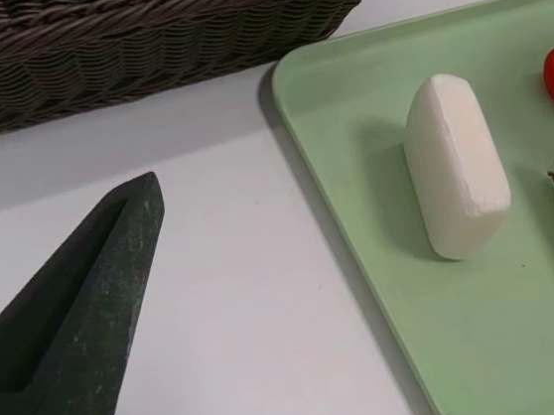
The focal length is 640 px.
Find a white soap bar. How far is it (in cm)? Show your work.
Pixel: (452, 154)
Edge pixels: (430, 79), (480, 250)
Apparent size = sqrt((480 - 430)**2 + (250 - 79)**2) = 178 px
True size ~ 9.2 cm
Distance = focal length * true size / apparent size = 640 * 9.2 / 178 = 33.1 cm
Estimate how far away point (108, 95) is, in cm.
36.9
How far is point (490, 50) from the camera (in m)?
0.44
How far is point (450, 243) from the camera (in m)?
0.33
